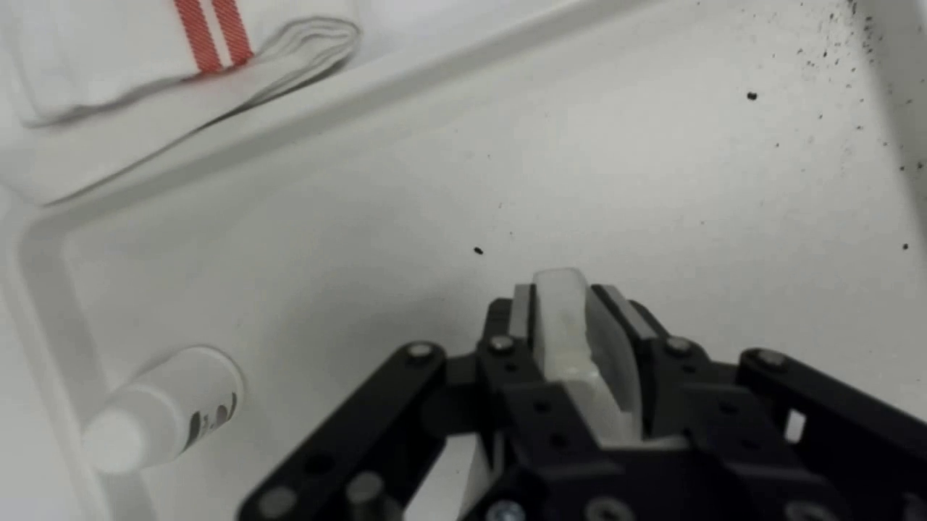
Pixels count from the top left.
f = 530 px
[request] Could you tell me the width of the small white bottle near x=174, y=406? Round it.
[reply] 0.04 m.
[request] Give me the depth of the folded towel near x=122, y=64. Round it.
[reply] 0.23 m.
